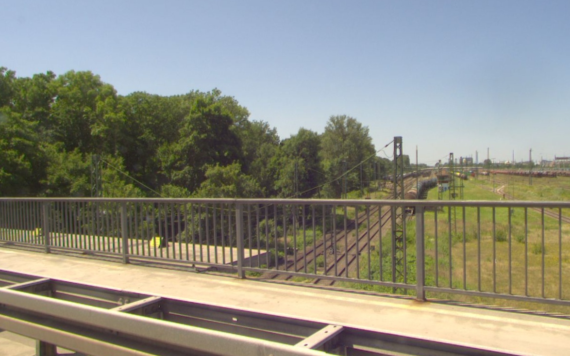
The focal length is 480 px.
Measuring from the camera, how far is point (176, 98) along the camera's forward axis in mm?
74313

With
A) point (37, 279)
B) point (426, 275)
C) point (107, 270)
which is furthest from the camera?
point (426, 275)

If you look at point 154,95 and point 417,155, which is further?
point 154,95

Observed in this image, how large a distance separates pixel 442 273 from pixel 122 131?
48699mm

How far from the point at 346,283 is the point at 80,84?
152 feet

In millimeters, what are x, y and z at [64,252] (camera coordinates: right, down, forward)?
(-4028, 1322, 8803)

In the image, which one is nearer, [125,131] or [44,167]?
[44,167]

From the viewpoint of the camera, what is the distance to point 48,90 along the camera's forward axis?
218 ft

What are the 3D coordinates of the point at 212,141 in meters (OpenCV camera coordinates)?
(-10.71, -5.23, 71.41)

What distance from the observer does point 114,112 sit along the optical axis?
60.9m

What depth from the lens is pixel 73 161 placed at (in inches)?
1973

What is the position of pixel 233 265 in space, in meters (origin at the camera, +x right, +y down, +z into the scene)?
(-0.76, 1.25, 7.04)

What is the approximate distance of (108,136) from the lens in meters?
62.2

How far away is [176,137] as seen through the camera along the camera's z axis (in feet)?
237

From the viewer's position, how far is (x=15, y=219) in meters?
9.53

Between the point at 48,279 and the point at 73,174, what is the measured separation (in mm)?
48082

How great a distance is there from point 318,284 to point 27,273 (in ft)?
121

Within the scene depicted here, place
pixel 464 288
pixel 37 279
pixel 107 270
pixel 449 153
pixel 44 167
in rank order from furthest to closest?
1. pixel 449 153
2. pixel 44 167
3. pixel 464 288
4. pixel 107 270
5. pixel 37 279

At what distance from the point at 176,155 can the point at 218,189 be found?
19.8 m

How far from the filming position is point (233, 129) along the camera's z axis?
257ft

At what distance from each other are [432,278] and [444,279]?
59.4 inches

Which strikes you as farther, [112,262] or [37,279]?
[112,262]

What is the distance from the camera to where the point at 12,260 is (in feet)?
27.2
